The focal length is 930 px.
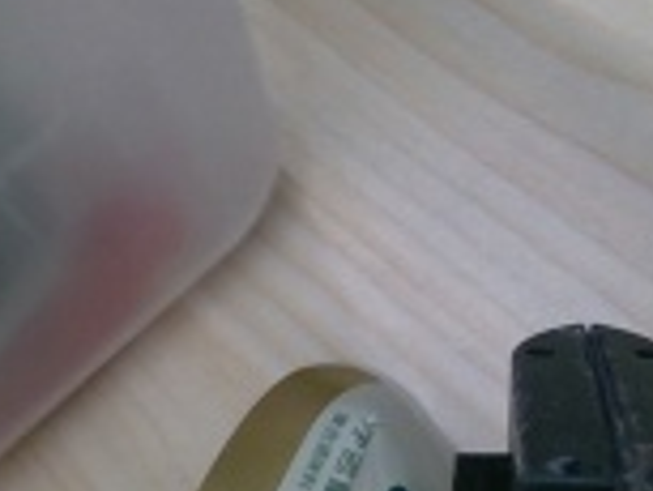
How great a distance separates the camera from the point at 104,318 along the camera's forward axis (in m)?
0.138

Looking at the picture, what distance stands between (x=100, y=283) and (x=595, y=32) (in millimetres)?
95

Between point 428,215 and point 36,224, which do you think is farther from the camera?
point 428,215

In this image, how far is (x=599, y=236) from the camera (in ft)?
0.463

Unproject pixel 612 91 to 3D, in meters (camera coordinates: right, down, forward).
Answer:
(0.049, -0.026, 0.156)

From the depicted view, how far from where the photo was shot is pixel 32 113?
0.106m

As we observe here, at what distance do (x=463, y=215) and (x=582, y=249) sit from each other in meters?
0.020

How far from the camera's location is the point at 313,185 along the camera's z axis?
0.161m

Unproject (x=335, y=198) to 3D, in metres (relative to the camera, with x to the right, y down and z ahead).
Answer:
(0.002, -0.008, 0.158)

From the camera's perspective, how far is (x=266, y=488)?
0.393ft

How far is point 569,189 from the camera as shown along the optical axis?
0.147 metres

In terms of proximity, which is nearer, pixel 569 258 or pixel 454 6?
pixel 569 258

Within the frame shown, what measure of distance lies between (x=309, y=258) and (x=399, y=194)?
0.060 feet

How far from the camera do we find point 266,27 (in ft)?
0.605

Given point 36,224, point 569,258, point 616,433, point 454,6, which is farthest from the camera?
point 454,6

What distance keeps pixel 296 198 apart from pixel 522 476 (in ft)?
0.304

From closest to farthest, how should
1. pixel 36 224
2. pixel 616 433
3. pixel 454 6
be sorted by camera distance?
pixel 616 433 → pixel 36 224 → pixel 454 6

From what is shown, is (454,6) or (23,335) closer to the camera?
(23,335)

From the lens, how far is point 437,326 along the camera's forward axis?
0.140 m

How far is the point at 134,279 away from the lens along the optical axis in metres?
0.137

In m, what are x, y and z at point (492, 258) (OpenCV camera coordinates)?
(0.026, 0.002, 0.144)

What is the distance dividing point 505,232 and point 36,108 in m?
0.072

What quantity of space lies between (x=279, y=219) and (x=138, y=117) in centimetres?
4.4
